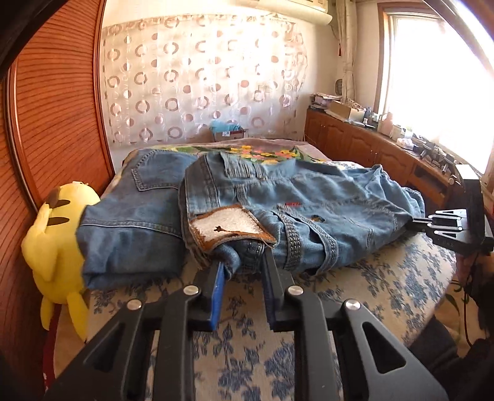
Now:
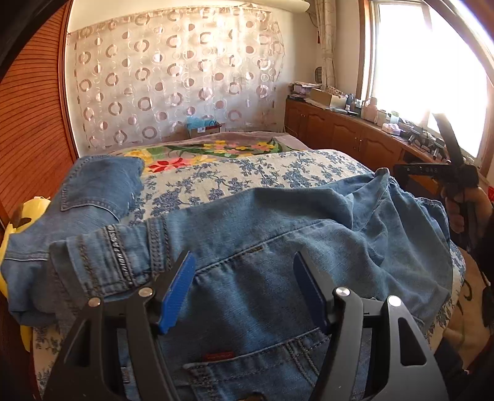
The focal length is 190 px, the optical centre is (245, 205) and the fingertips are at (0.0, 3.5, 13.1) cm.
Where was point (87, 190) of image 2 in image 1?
[163, 176]
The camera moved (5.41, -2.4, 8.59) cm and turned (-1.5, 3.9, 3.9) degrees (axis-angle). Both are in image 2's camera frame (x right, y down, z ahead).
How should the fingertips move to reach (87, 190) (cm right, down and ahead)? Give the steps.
Same point in image 1: (163, 176)
Lens distortion: too large to triangulate
Depth by eye ≈ 18.1 cm
Right of the camera ≈ -20.4 cm
Down from the camera ≈ -1.9 cm
From the fingertips = (right, down, depth) − fingertips = (-20.4, -1.9, 18.1) − (0.0, 3.5, 13.1) = (-20.4, -5.4, 5.0) cm
Would the fingertips close on that exact spot? no
